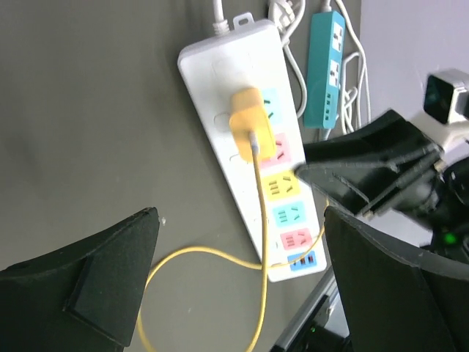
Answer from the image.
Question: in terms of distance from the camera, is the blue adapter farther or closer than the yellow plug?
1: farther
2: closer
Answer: 1

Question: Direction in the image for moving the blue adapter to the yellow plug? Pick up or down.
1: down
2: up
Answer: 1

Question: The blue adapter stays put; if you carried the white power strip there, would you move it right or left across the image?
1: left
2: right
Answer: 2

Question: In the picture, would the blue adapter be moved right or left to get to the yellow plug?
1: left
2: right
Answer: 1

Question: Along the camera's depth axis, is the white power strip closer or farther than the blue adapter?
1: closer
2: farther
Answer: 1

